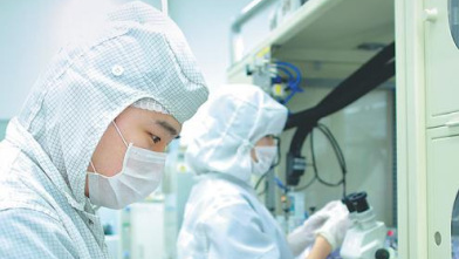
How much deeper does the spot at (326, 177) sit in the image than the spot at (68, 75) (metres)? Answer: 1.35
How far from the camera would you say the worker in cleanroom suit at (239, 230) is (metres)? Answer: 2.10
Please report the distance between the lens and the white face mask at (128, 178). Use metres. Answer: 1.48
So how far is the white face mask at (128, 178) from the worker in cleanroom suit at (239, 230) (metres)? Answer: 0.65
